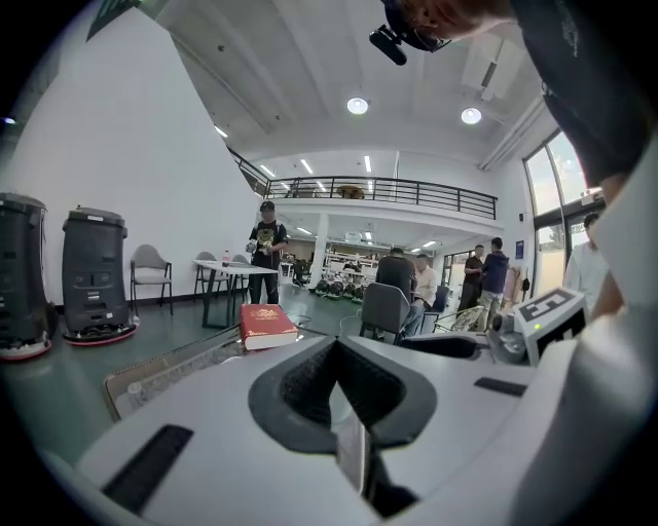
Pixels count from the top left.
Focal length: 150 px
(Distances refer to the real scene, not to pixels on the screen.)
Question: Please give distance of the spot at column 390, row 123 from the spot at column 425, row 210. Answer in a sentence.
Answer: The 3D distance between the spot at column 390, row 123 and the spot at column 425, row 210 comes to 9.8 feet.

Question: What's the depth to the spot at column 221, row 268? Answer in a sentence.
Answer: The z-distance from the camera to the spot at column 221, row 268 is 3.9 feet.

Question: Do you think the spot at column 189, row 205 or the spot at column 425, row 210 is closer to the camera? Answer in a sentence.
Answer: Looking at the spot at column 189, row 205 and the spot at column 425, row 210, the camera sits closer to the spot at column 189, row 205.

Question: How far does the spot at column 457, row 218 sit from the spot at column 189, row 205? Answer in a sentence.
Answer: Taking depth into account, the spot at column 189, row 205 and the spot at column 457, row 218 are 18.1 feet apart.

